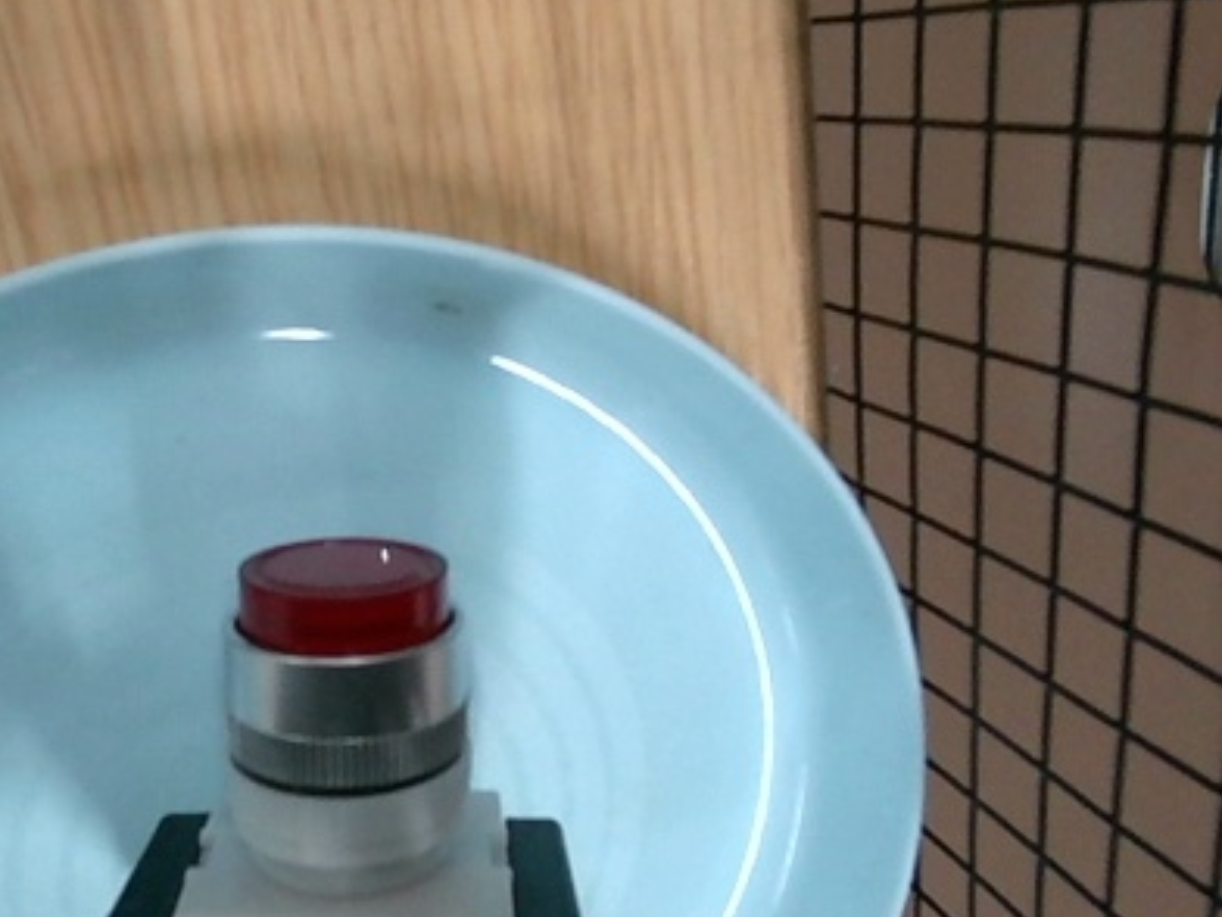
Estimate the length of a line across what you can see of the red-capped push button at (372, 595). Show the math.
Physical span ≈ 2.2 cm
Opposite edges: (241, 595), (447, 595)
Span in the image = 447 − 241 = 206 px
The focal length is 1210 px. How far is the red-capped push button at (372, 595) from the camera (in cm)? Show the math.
Depth = focal length × physical span / span in the image = 1210 × 2.2 / 206 = 12.9 cm
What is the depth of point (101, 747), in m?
0.159
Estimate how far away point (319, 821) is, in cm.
12.9
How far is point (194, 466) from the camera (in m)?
0.149
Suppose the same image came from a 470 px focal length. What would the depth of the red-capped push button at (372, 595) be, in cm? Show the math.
Depth = focal length × physical span / span in the image = 470 × 2.2 / 206 = 5.0 cm
